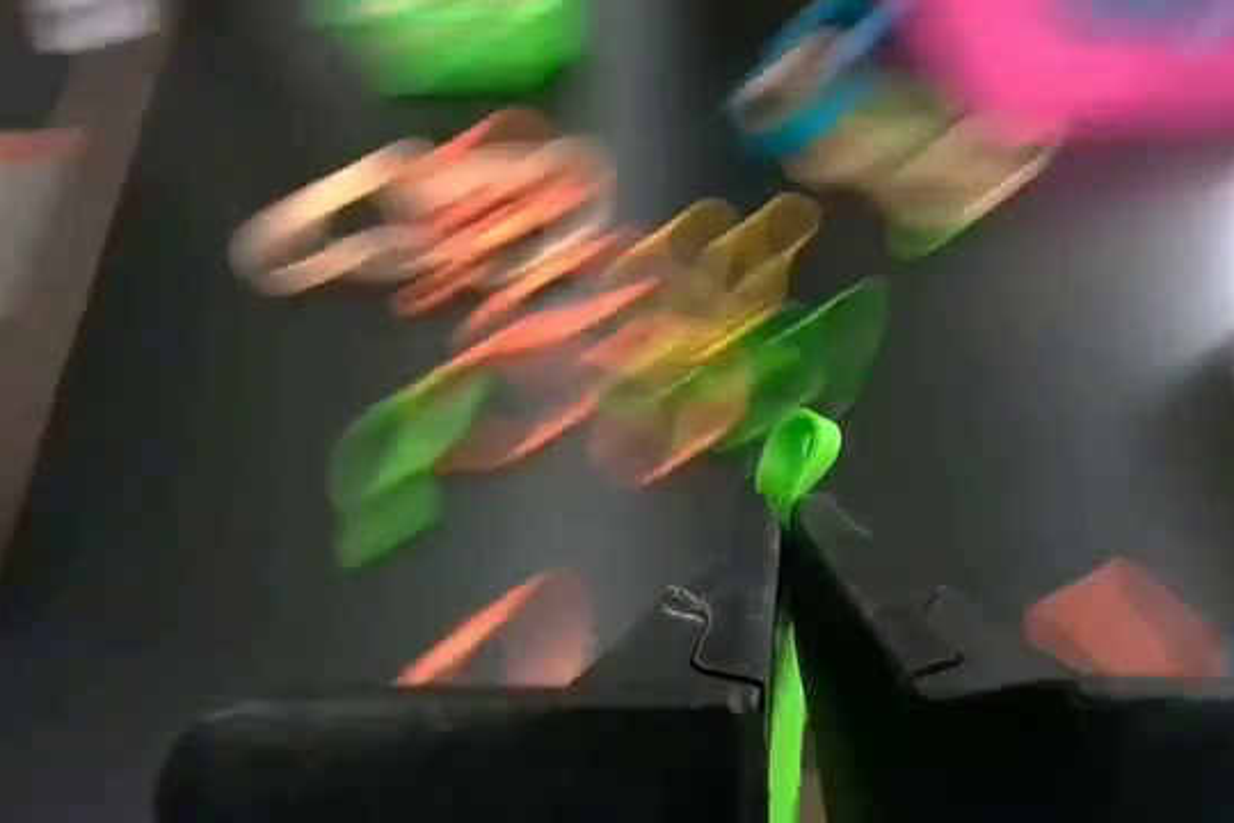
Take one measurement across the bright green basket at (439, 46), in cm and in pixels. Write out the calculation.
True size ≈ 13.5 cm
Opposite edges: (350, 48), (583, 48)
Apparent size = 583 - 350 = 233 px
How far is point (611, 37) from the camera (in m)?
0.43
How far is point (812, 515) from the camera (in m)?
0.09
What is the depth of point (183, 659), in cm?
27.3
